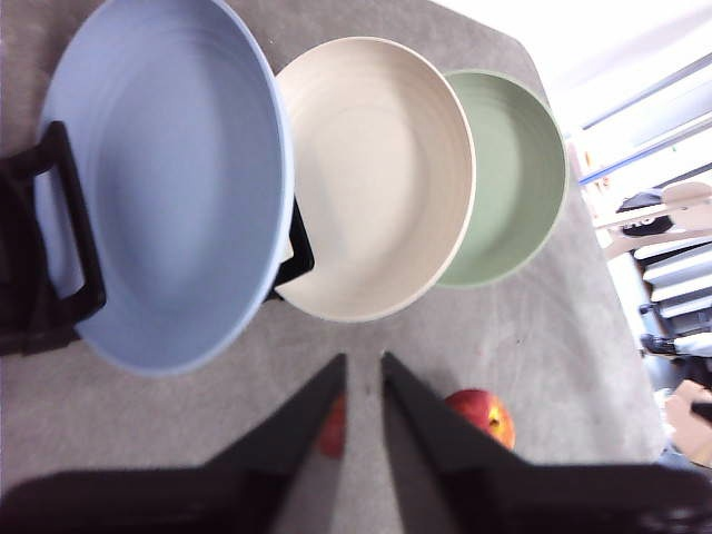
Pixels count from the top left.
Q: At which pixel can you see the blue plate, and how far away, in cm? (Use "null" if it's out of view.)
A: x=168, y=189, 28.1cm
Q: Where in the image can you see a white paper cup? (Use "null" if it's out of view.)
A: null
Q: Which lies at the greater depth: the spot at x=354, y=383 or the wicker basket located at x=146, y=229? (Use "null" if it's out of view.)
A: null
